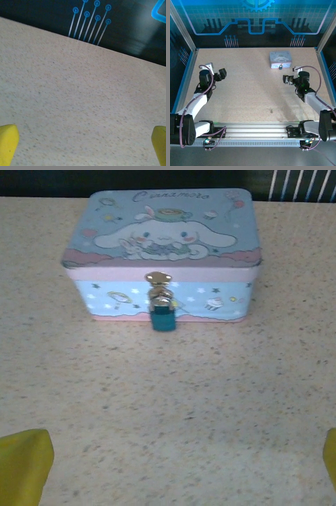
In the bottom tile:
What's the depth of the golden clasp at (159,282) in this frame? (in cm) Format: JSON
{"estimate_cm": 23.8}
does the gripper's pointing line pass within 1.3 cm of the golden clasp at (159,282)
Format: JSON
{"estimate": false}
Along the approach direction, how far must the gripper still advance to reach the box at (161,247)? (in cm) Format: JSON
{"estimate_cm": 18.6}
